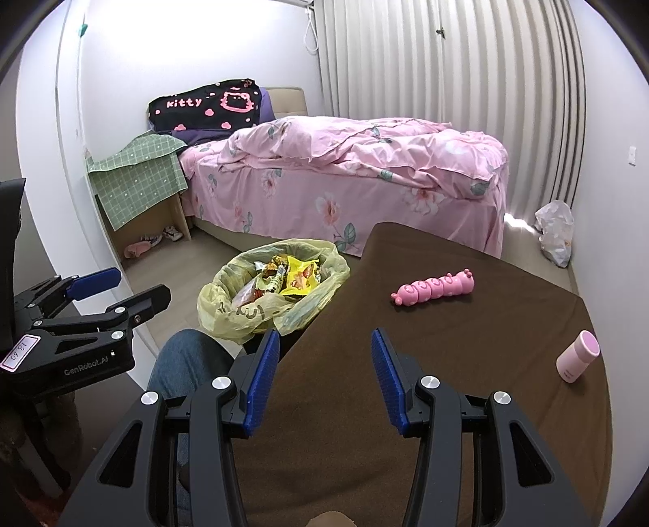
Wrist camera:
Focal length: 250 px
Query: The pink caterpillar toy at x=434, y=288 from the yellowish bag at x=239, y=312, distance, in cm? Just the number.
Result: 28.1
Query: The brown table at x=446, y=365 from the spot at pixel x=319, y=408, distance, in cm? Just the number.
Result: 15.8
Query: The spot at pixel x=124, y=381 from the spot at pixel x=355, y=149, distance, in cm? Just the number.
Result: 78.5
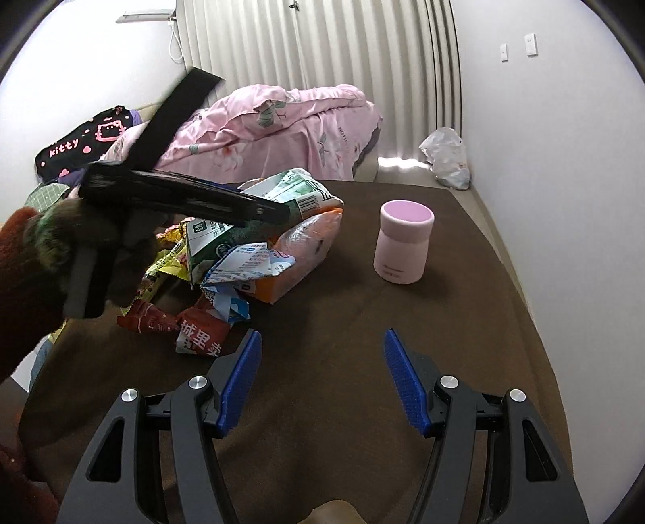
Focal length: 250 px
Query: The pink cup at x=405, y=241 from the red wrapper at x=189, y=329, distance, in cm? Just the number.
Result: 18.7
Query: The brown table at x=362, y=306 from the white bag at x=445, y=157, distance, in cm? Just the number.
Result: 167.2
Query: The pink bed at x=282, y=129 from the spot at pixel x=310, y=77, distance, in cm? Just the number.
Result: 190.9
